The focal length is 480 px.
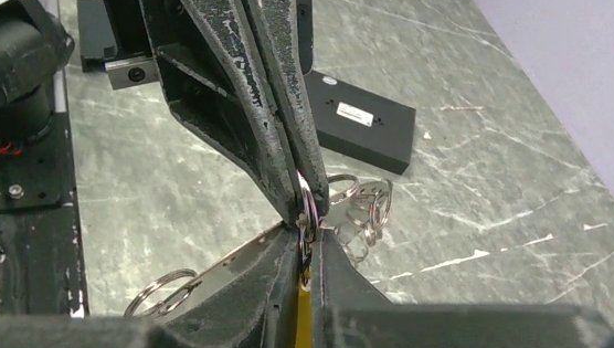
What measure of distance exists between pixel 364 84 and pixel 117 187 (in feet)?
1.182

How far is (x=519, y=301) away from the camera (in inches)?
21.11

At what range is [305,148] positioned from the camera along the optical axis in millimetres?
133

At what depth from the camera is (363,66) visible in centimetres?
69.8

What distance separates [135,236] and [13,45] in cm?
19.0

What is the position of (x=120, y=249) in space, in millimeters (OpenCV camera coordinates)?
(-173, 70, 451)

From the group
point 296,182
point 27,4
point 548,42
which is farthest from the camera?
point 548,42

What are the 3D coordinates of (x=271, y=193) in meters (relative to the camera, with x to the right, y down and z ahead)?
(-0.010, 0.006, 0.140)

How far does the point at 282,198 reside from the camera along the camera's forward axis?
13.5 cm

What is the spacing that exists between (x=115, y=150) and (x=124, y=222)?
8.7cm

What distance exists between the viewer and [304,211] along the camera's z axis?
13.6 cm

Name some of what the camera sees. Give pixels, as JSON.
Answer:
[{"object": "thin keyring", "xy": [307, 207]}]

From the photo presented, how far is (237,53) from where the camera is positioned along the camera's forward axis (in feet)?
0.432

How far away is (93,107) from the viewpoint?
21.02 inches

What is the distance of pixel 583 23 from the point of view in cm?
71.0

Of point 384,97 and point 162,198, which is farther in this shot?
point 384,97

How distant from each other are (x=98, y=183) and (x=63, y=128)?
0.074 m
